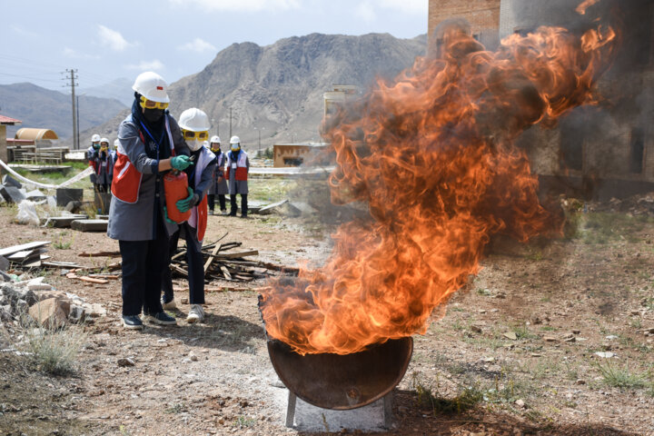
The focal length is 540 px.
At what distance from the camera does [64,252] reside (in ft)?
29.7

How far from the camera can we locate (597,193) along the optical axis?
717cm

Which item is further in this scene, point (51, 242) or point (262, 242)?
point (262, 242)

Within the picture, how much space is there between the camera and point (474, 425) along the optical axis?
3639 millimetres

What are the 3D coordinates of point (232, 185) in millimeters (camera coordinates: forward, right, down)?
(15367, -2692, -915)

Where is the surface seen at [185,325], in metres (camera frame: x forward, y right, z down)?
(5.68, -1.48, 1.13)

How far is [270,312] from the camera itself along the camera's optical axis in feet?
12.5

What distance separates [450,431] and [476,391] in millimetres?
639

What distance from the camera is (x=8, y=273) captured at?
22.7ft

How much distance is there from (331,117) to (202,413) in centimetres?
249

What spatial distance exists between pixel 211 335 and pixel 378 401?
7.25ft

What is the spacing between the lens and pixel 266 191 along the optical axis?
73.8ft

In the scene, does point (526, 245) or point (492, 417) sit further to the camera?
point (526, 245)

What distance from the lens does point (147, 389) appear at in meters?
4.12

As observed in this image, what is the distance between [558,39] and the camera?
14.3 ft

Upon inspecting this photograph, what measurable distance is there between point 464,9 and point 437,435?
27.9 metres

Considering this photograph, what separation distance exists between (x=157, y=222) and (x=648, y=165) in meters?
6.03

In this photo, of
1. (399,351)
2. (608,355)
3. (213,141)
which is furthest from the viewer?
(213,141)

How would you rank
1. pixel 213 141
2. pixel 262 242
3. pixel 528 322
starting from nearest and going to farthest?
pixel 528 322 → pixel 262 242 → pixel 213 141

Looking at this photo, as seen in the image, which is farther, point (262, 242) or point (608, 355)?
point (262, 242)

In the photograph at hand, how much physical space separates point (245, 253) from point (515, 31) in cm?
509

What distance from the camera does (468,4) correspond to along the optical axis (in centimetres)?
2788

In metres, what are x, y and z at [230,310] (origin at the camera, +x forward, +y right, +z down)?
(6.36, -1.14, 1.08)
